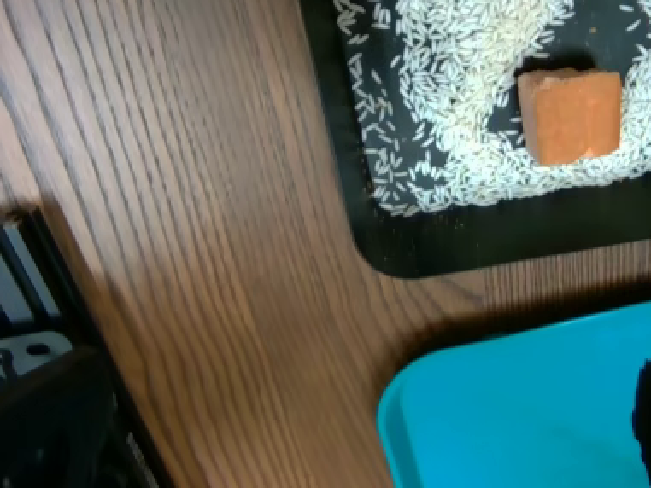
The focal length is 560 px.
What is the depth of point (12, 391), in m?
0.074
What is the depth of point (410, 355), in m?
0.306
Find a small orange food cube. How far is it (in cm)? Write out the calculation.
Pixel: (571, 101)
Edges: (522, 119), (621, 112)
Apparent size = √((621 - 522)² + (119 - 112)²) = 99 px
True size ≈ 3.9 cm
Depth = focal length × true size / apparent size = 560 × 3.9 / 99 = 22.1 cm
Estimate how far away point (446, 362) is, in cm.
30.4
